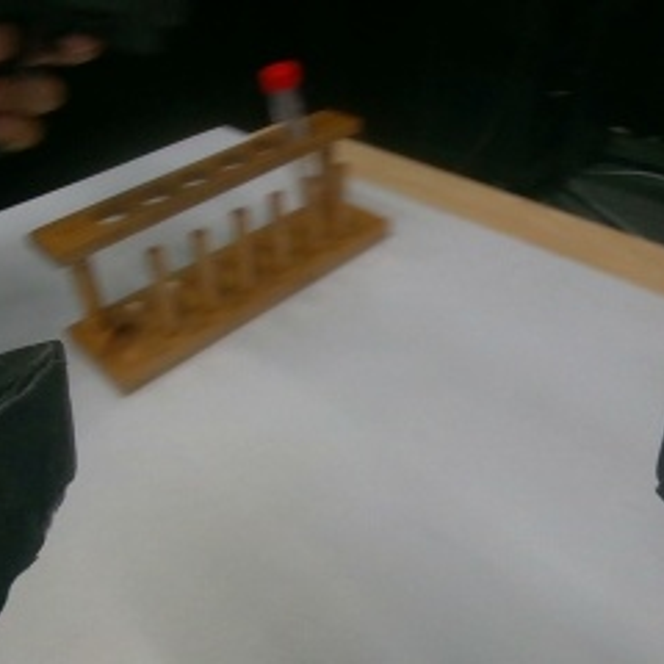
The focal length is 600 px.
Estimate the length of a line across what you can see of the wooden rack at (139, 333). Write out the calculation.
Physical size: about 19.1 cm
Opposite edges: (86, 308), (340, 198)
Size in the image = sqrt((340 - 86)^2 + (308 - 198)^2) = 277 px
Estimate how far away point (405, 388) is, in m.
0.34
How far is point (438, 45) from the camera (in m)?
1.47
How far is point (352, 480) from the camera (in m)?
0.30
